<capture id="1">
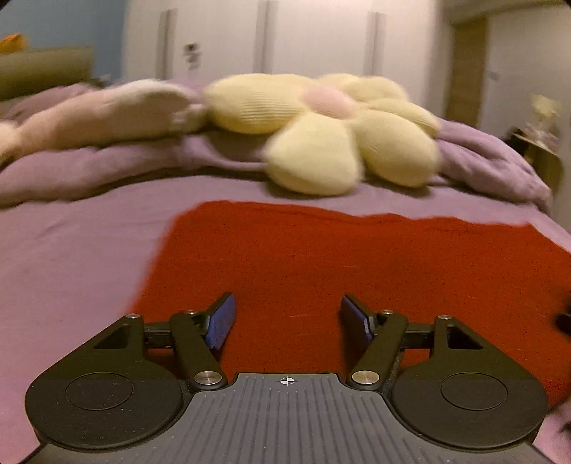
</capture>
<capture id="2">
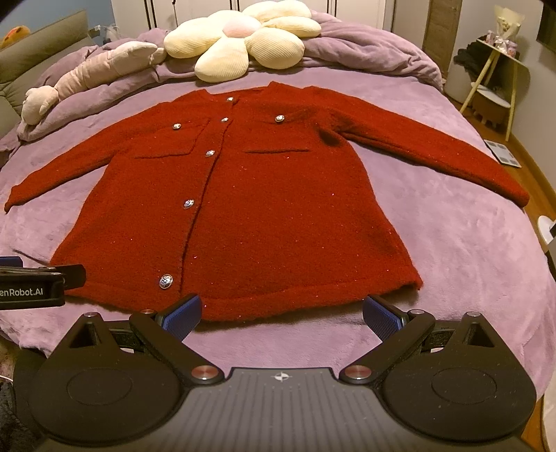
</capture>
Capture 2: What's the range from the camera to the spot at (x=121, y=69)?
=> 62.1 cm
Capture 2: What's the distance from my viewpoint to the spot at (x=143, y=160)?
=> 39.5 cm
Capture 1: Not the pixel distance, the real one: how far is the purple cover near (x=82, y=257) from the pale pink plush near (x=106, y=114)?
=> 30.7 cm
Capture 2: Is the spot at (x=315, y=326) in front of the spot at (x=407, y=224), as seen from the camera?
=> yep
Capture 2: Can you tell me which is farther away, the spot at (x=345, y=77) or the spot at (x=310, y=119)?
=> the spot at (x=345, y=77)
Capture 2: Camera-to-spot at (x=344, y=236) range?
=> 28.7 cm
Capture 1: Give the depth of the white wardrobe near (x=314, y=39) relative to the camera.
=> 153.6 cm
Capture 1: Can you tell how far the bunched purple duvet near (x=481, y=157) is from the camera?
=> 49.7 cm
